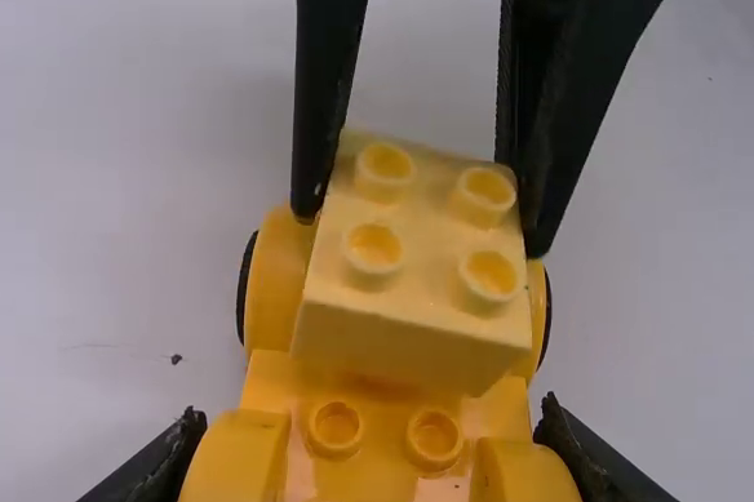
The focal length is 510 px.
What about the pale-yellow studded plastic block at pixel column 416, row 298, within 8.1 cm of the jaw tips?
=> yes
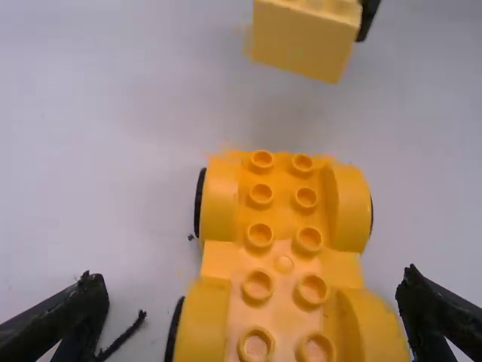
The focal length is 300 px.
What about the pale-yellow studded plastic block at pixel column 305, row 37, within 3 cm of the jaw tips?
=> no
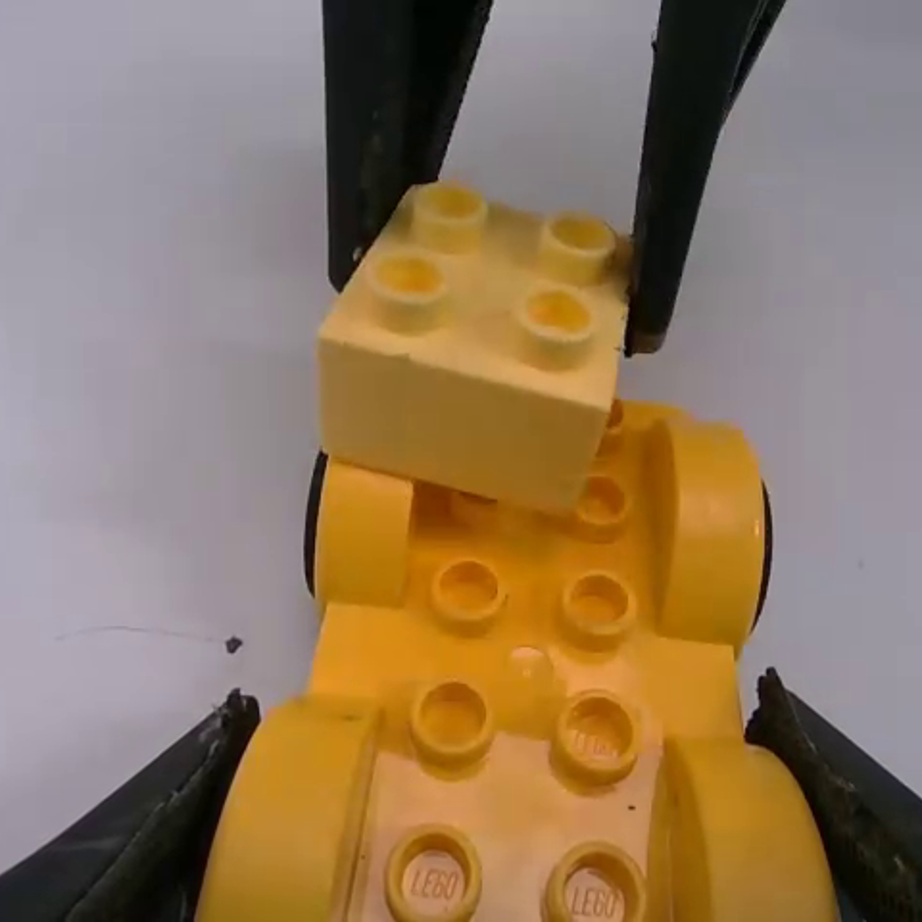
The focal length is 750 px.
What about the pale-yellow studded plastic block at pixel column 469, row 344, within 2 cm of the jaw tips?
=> no
